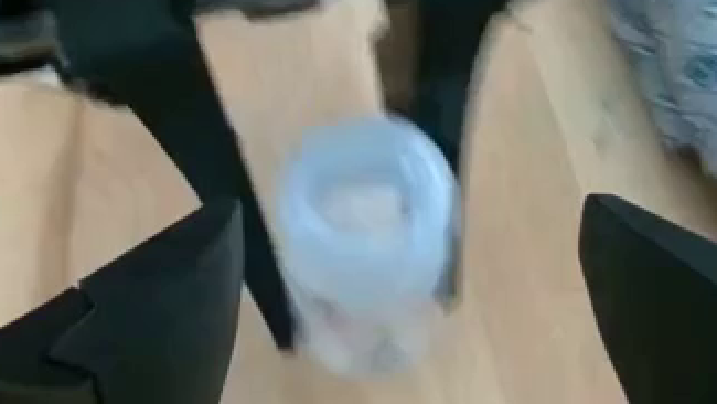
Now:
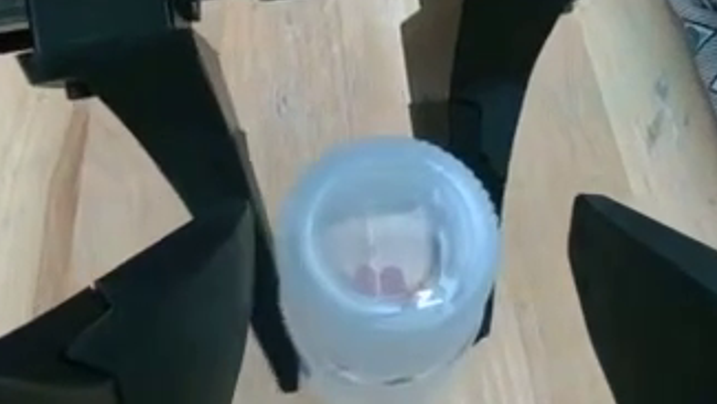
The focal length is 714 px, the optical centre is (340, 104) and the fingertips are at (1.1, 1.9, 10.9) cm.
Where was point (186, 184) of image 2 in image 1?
[195, 172]
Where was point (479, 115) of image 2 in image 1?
[439, 108]
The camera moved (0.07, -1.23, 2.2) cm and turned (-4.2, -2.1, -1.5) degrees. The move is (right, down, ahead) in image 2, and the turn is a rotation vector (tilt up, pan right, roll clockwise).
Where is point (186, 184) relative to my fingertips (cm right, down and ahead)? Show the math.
Same point in image 1: (195, 172)
Lens distortion: small
With the camera's turn undone = (195, 172) rotated by (4.2, 2.1, 1.5) degrees = (222, 116)
Shift in y = 116 - 184 = -68 px
Pixels from centre = 116 - 104 = 12 px
Depth = (focal length * move down - pixels from centre * move ahead) / shift = (714 * (-1.23) - 12 * 2.2) / (-68) = (-878.22 - 26.4) / (-68) = -904.62 / (-68) = 13.3 cm
Right of the camera = (x - centre x) * depth / focal length = (186 - 340) * 13.3 / 714 = -2.9 cm
Down from the camera = (y - centre y) * depth / focal length = (184 - 104) * 13.3 / 714 = 1.5 cm
From the fingertips = (right, down, depth) - fingertips = (-2.9, 1.5, 13.3) - (1.1, 1.9, 10.9) = (-4.0, -0.4, 2.4) cm
If I closed now, would that point be between the fingertips? no
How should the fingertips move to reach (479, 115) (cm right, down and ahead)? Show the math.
Same point in image 1: (439, 108)
Lens distortion: small
With the camera's turn undone = (439, 108) rotated by (4.2, 2.1, 1.5) degrees = (467, 58)
Shift in y = 58 - 115 = -57 px
Pixels from centre = 58 - 104 = -46 px
Depth = (focal length * move down - pixels from centre * move ahead) / shift = (714 * (-1.23) - (-46) * 2.2) / (-57) = (-878.22 - (-101.2)) / (-57) = -777.02 / (-57) = 13.6 cm
Right of the camera = (x - centre x) * depth / focal length = (479 - 340) * 13.6 / 714 = 2.6 cm
Down from the camera = (y - centre y) * depth / focal length = (115 - 104) * 13.6 / 714 = 0.2 cm
From the fingertips = (right, down, depth) - fingertips = (2.6, 0.2, 13.6) - (1.1, 1.9, 10.9) = (1.5, -1.7, 2.7) cm
If I closed now, would that point be between the fingertips? no
